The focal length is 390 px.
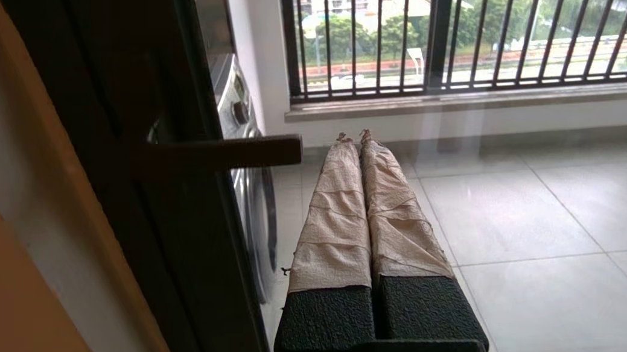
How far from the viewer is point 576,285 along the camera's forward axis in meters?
1.39

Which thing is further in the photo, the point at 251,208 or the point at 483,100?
the point at 483,100

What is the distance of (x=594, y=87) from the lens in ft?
6.98

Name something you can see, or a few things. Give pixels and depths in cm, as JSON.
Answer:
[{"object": "latch handle", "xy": [220, 153], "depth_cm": 25.2}]

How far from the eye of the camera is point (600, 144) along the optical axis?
206.3 cm

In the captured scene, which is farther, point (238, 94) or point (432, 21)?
point (432, 21)

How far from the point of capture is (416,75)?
2.16 m

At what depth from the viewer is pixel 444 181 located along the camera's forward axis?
6.223ft

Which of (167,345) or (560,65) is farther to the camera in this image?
(560,65)

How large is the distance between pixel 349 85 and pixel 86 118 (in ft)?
6.69

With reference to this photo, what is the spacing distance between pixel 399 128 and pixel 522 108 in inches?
26.12

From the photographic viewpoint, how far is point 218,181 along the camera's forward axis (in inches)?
12.09

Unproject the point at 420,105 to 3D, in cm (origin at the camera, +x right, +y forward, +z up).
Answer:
(55.1, 200.2, 36.1)

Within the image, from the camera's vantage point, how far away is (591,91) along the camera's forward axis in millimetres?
2078

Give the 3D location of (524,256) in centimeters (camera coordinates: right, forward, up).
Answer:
(82.7, 151.5, -31.7)

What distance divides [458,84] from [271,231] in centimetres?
145.5

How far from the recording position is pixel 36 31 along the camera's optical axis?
0.23 metres

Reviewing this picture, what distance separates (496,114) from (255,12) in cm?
132.4
